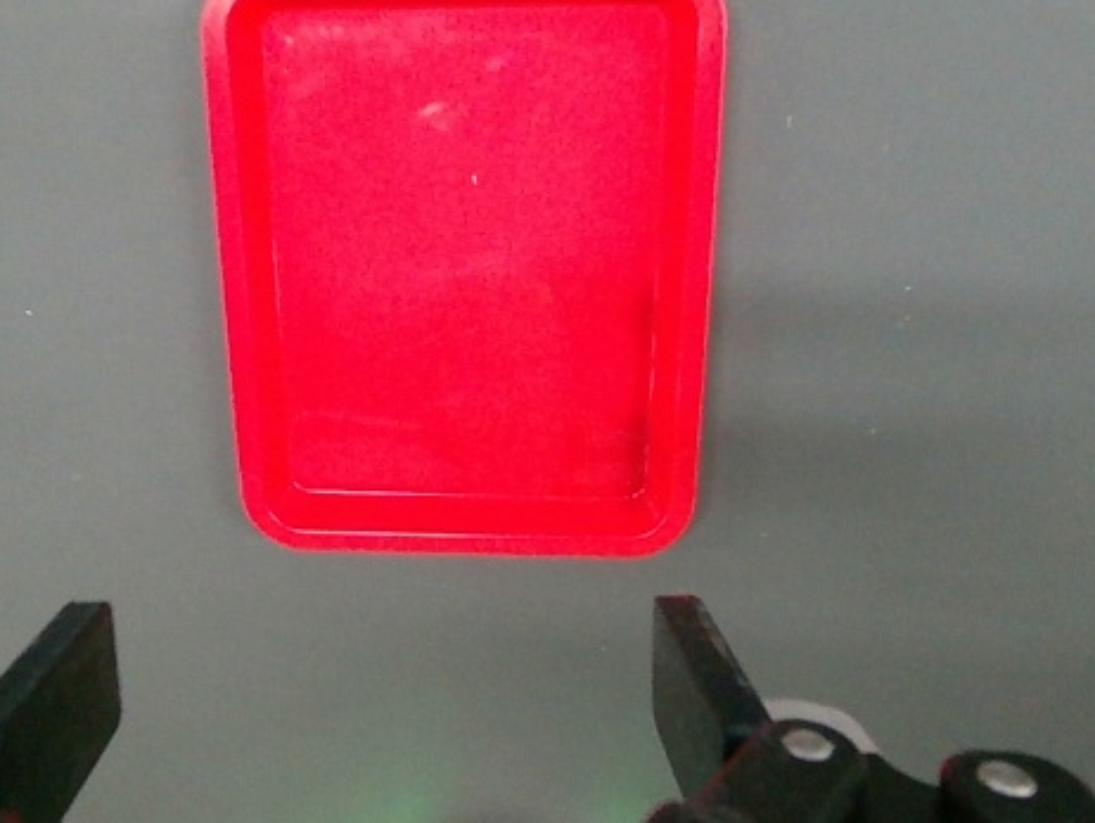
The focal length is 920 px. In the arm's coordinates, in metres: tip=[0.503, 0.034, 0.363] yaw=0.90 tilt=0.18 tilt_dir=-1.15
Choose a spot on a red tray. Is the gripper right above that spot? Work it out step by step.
Red tray: pixel (463, 254)
Going straight down, the gripper lands at: (482, 258)
Gap right in the image: about -0.011 m
Gap up in the image: about 0.003 m
Image right, in the arm's axes = (cos(yaw), sin(yaw)) = (cos(0.90), sin(0.90)) = (0.622, 0.783)
Image up, in the arm's axes = (-sin(yaw), cos(yaw)) = (-0.783, 0.622)
Move = gap right * image right + gap up * image up = -0.011 * (0.622, 0.783) + 0.003 * (-0.783, 0.622) = (-0.009, -0.007) m
New position = tip + move = (0.503, 0.034) + (-0.009, -0.007) = (0.494, 0.027) m
Length of the move = sqrt((-0.009)^2 + (-0.007)^2) = 0.011 m
Lined up (within 0.02 m)? 0.011 < 0.02, so yes
